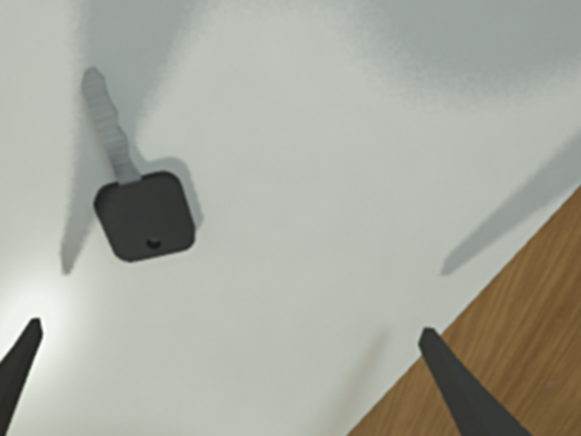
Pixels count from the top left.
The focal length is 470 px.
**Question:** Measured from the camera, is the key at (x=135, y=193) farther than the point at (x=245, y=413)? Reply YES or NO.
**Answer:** NO

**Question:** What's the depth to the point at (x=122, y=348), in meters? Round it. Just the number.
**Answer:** 0.15

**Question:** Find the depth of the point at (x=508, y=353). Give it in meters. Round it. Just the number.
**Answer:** 0.18

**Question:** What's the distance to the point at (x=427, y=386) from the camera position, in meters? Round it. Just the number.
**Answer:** 0.18

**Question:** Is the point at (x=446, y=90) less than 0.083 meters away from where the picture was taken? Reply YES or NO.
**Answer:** NO

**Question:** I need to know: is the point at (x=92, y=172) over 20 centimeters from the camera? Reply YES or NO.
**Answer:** NO

